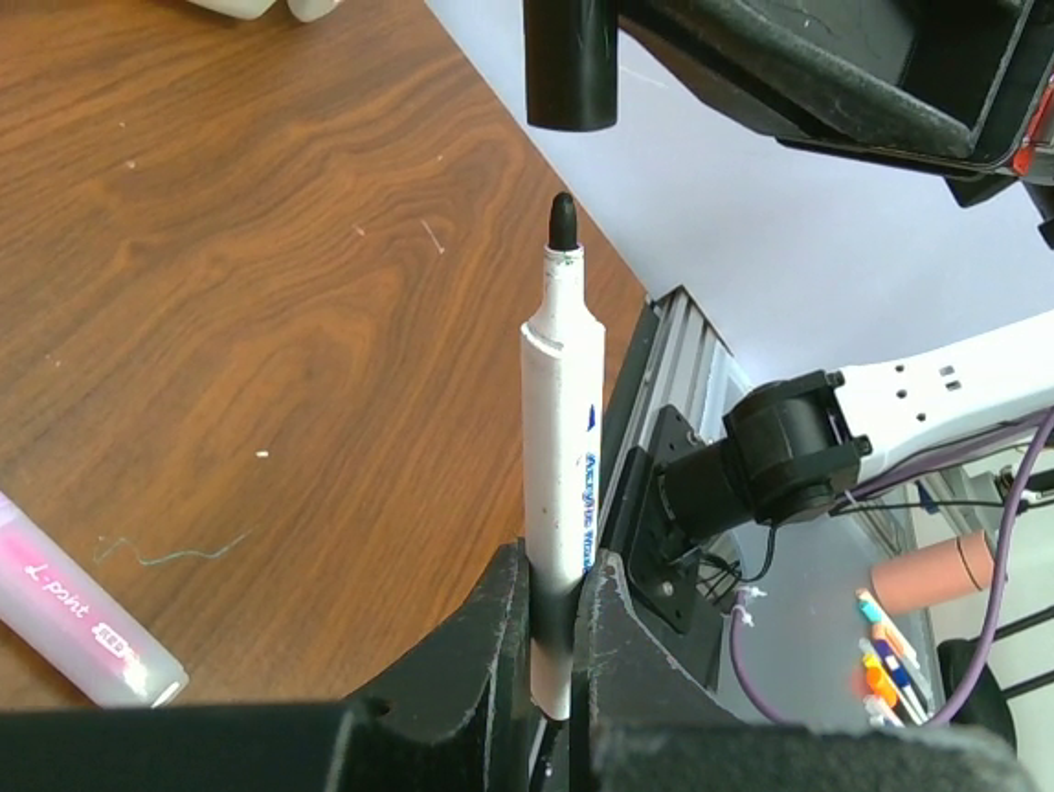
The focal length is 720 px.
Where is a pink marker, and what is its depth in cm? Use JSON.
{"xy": [83, 616], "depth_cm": 21.5}
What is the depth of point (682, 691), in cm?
7.8
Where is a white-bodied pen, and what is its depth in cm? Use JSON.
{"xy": [557, 441], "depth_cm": 11.0}
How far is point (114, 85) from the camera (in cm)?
31.8
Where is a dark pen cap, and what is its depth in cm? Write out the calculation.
Pixel: (570, 70)
Opposite edges: (526, 66), (617, 66)
Span in pixels = 617 - 526 = 91 px
True span ≈ 1.2 cm
Depth = focal length × true span / span in pixels = 720 × 1.2 / 91 = 9.5 cm
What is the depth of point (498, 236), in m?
0.525
